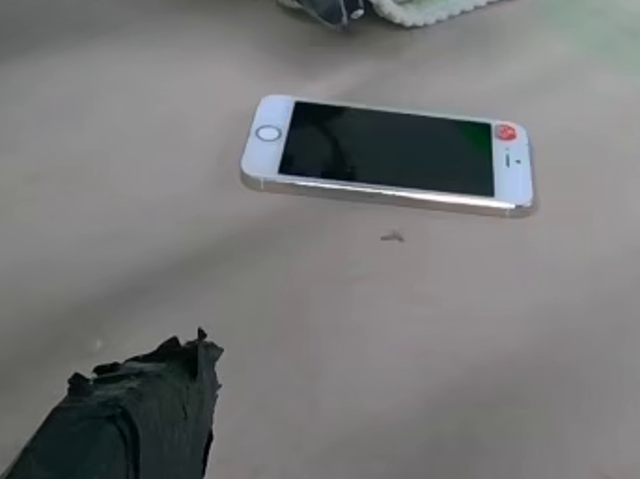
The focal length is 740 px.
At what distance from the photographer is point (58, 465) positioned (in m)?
0.065

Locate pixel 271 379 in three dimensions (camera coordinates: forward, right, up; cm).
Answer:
(23.1, -1.5, -4.4)

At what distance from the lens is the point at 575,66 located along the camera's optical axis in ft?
1.202

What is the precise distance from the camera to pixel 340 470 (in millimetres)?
208

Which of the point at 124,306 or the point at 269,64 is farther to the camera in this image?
the point at 269,64

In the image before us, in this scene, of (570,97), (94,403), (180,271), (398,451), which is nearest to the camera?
(94,403)

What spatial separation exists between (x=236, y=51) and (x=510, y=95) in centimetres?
12.9

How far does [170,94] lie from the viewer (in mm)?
330

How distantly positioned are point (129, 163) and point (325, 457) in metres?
0.146

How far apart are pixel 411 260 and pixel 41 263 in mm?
127

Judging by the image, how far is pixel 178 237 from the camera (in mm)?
272

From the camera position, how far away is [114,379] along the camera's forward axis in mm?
83

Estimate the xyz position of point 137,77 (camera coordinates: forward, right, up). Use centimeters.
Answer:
(33.5, -7.8, 6.9)

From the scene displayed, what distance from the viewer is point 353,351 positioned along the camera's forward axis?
0.786 feet

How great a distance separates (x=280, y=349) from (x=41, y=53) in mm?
189

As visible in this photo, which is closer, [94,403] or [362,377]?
[94,403]

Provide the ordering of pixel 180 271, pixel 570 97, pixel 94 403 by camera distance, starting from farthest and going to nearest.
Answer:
pixel 570 97, pixel 180 271, pixel 94 403

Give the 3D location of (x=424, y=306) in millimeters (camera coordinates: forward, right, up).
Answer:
(254, 37, -24)

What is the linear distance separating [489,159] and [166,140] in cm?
13.2

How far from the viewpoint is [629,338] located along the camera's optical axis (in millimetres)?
247

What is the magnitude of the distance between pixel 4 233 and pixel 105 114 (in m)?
0.073

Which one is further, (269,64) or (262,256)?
(269,64)

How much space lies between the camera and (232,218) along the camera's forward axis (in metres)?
0.281
